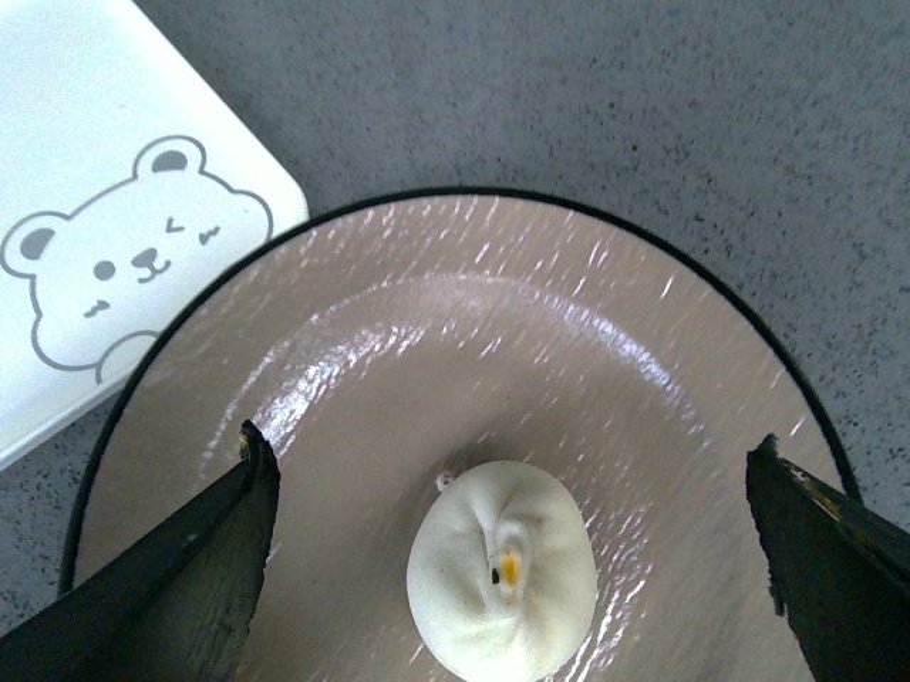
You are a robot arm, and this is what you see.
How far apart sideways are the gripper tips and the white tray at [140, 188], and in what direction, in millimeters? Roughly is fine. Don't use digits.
One hundred forty-six millimetres to the left
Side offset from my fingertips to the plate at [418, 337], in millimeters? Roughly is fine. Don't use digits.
Twenty-one millimetres to the left
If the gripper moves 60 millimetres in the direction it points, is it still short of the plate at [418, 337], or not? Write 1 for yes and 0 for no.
1
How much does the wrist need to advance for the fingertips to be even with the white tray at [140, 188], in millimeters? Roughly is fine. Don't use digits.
One hundred seventy-one millimetres
